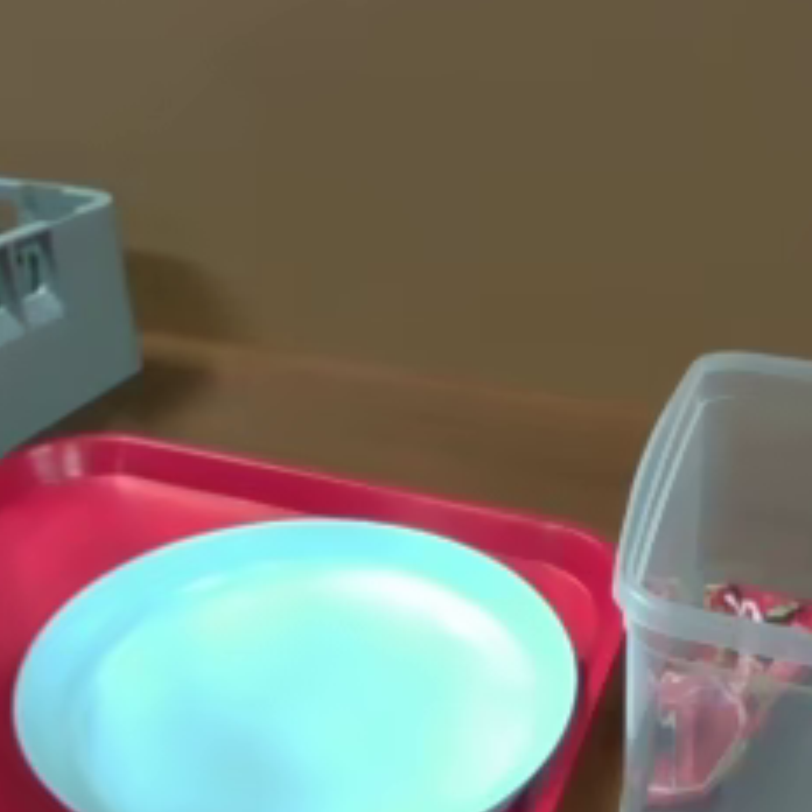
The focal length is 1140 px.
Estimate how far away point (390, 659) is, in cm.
41.2
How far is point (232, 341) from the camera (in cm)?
70.5
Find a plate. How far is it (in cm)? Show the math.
Location: (295, 691)
Opposite edges: (15, 705), (572, 705)
Size in the image = 572 - 15 = 557 px
Real size ≈ 18.1 cm
Distance from the camera = focal length · real size / size in the image = 1140 · 18.1 / 557 = 37.0 cm
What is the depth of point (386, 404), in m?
0.62
